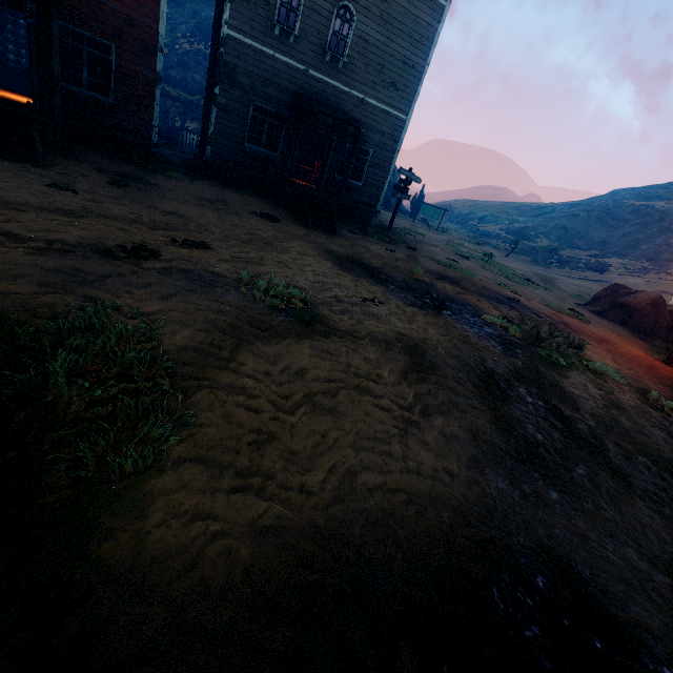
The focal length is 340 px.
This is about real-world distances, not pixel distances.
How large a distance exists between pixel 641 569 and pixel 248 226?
9533mm

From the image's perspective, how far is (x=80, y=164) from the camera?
8984 mm

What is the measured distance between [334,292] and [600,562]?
4956 millimetres

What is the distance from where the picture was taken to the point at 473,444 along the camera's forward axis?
3574 millimetres

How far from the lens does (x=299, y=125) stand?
40.1 ft

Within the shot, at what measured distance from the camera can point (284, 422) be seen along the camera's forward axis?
2973mm

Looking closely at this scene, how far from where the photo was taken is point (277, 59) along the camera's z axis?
12312 mm

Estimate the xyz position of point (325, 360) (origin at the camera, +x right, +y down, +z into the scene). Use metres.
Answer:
(-0.13, 0.29, 4.07)

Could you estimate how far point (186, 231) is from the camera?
22.8ft

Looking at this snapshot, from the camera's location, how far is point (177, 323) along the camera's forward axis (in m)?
3.75

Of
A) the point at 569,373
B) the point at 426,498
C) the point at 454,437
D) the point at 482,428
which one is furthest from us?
the point at 569,373

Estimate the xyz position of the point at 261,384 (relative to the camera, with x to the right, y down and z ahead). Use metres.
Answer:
(-0.74, 0.47, 3.32)

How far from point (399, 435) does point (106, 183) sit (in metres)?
9.62

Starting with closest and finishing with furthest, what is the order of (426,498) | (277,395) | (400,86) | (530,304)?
(426,498) → (277,395) → (530,304) → (400,86)

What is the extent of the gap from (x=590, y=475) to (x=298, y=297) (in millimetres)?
4437

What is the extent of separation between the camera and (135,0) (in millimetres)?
9938

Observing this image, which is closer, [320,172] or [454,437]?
[454,437]

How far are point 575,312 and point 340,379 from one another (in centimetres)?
1472

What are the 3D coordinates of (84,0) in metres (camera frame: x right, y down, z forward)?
(-6.99, -9.33, 9.34)

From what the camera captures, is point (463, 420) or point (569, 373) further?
point (569, 373)

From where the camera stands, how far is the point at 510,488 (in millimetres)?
3131

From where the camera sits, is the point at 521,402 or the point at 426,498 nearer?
the point at 426,498

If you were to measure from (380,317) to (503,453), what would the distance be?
2.98m
